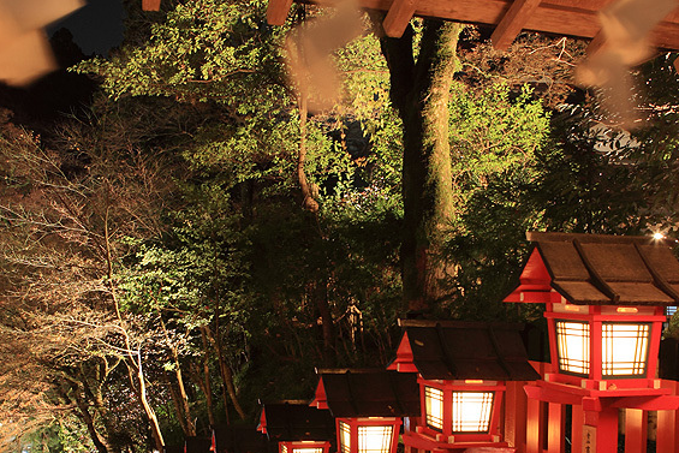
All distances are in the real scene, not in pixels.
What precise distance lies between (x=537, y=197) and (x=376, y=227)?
445 centimetres

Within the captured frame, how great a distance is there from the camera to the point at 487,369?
4569mm

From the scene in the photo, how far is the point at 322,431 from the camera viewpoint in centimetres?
655

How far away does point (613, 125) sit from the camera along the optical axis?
719 centimetres

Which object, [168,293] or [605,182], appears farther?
[168,293]

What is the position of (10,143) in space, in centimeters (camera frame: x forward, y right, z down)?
(1664, -756, -189)

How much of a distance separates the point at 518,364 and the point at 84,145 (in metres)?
15.4

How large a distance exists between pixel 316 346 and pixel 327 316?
88 centimetres

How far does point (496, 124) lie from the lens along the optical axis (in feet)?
40.8

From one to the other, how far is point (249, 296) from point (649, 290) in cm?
1082

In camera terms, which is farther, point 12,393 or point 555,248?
point 12,393

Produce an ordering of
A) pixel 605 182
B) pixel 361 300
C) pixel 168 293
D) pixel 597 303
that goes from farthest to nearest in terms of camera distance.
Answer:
pixel 168 293 → pixel 361 300 → pixel 605 182 → pixel 597 303

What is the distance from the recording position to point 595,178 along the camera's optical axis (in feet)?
23.1

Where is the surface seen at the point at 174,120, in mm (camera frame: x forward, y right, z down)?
(18260, -4127, -2631)

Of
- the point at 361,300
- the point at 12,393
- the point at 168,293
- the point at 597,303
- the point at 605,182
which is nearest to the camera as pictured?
the point at 597,303

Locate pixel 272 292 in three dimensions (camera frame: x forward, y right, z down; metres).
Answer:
(13.09, -1.22, 1.20)

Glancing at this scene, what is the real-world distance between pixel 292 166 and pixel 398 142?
86.2 inches

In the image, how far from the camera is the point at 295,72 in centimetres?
1137

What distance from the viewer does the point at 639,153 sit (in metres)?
6.84

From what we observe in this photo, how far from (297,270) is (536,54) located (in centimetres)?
583

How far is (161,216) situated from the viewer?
15.3 m

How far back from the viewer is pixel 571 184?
696 centimetres

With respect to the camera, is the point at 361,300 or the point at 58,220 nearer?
the point at 361,300
